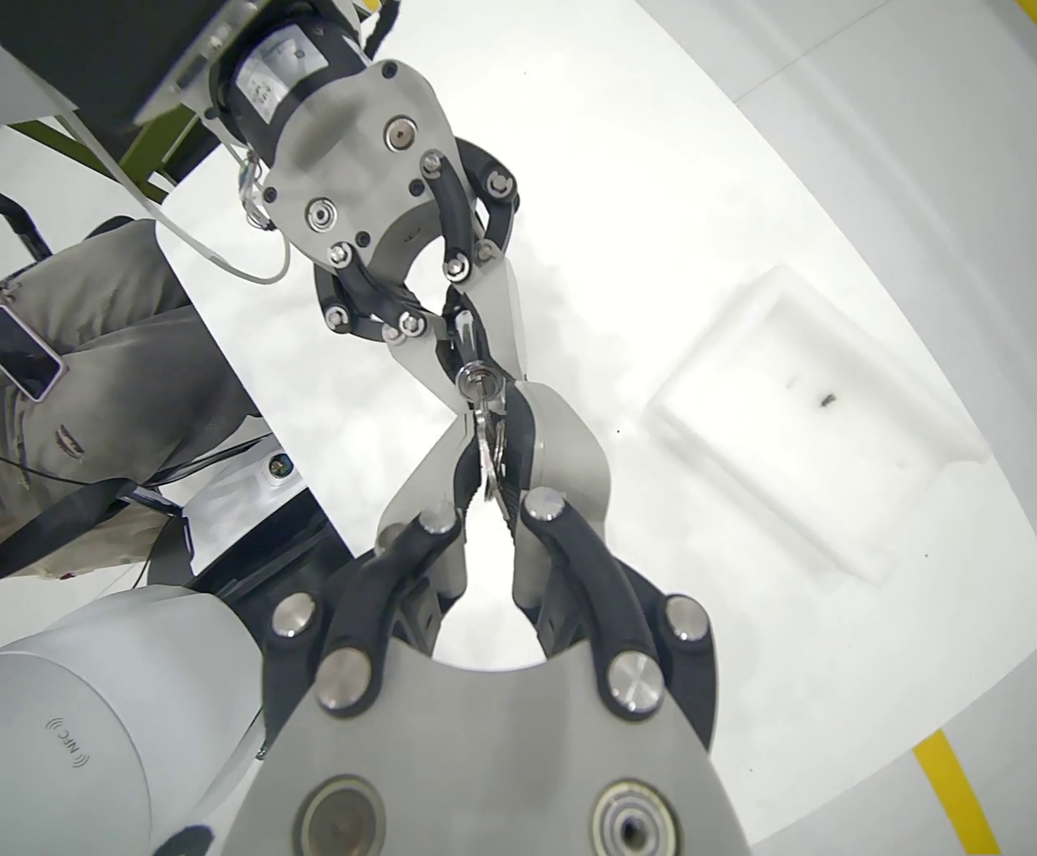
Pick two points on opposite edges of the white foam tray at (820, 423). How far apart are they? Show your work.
True size: about 19.1 cm
Edges: (746, 512), (885, 346)
Size in the image = sqrt((885 - 746)^2 + (512 - 346)^2) = 217 px
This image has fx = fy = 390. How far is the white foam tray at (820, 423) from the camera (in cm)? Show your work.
Depth = focal length * true size / size in the image = 390 * 19.1 / 217 = 34.3 cm
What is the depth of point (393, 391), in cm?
41.7
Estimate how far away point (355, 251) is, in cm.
14.0
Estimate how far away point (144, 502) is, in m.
0.643
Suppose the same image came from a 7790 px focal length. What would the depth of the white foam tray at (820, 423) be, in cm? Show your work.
Depth = focal length * true size / size in the image = 7790 * 19.1 / 217 = 685.7 cm
